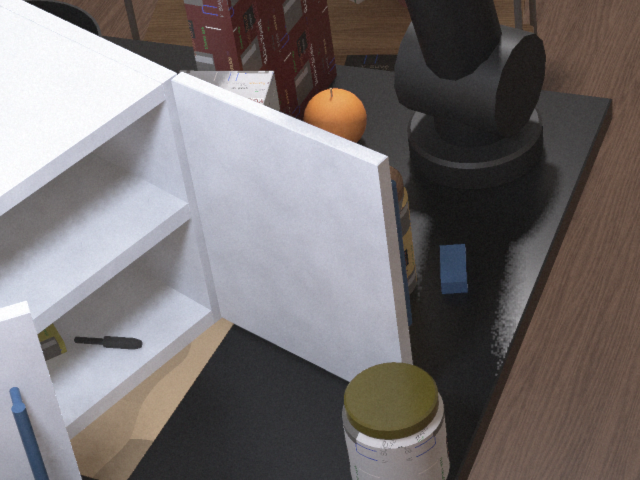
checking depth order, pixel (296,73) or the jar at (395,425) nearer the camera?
the jar at (395,425)

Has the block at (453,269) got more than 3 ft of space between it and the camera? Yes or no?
yes

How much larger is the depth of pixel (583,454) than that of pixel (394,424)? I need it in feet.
Looks like 3.1 ft.

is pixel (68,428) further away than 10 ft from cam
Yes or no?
no

